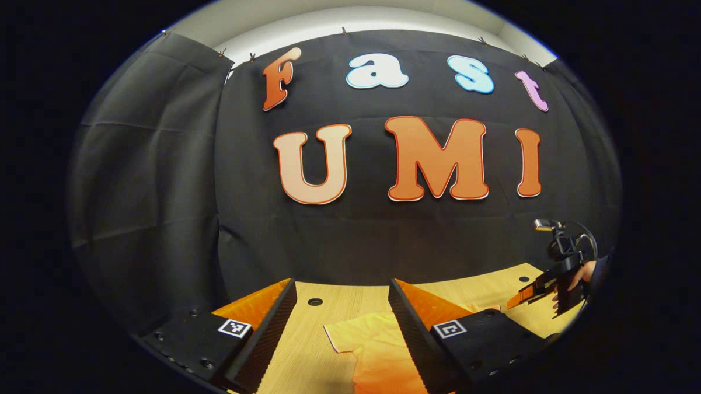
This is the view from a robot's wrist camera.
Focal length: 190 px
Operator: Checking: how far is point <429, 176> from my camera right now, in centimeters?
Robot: About 61.5 centimeters.
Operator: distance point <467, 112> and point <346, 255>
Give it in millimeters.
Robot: About 800 millimeters, straight-line.
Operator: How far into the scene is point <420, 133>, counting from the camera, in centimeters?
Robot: Looks like 60.4 centimeters.
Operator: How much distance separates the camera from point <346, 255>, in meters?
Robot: I'd estimate 0.699 meters.
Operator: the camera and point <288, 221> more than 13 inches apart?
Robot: Yep.
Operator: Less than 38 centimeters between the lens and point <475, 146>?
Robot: Nope.
